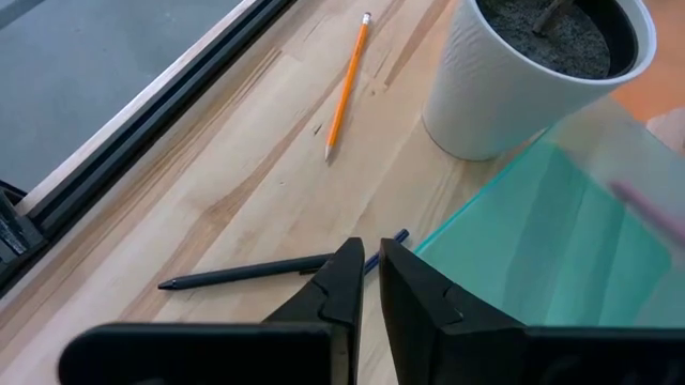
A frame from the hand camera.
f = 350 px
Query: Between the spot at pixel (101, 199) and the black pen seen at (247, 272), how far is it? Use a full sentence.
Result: The distance of the black pen seen at (247, 272) from the spot at pixel (101, 199) is about 12.7 centimeters.
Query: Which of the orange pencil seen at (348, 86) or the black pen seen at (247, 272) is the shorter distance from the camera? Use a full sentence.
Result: Out of the orange pencil seen at (348, 86) and the black pen seen at (247, 272), closest to the camera is the black pen.
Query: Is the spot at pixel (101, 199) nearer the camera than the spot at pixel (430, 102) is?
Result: yes
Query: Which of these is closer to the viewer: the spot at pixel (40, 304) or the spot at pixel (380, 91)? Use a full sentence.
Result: Weighing the spot at pixel (40, 304) against the spot at pixel (380, 91) for camera distance, the nearer is the spot at pixel (40, 304).
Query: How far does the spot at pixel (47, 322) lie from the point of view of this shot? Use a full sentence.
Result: The camera sees the spot at pixel (47, 322) at a depth of 23.2 centimeters.
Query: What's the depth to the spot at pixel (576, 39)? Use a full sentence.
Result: The camera sees the spot at pixel (576, 39) at a depth of 25.1 centimeters.
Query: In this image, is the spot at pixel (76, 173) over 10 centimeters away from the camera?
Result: yes
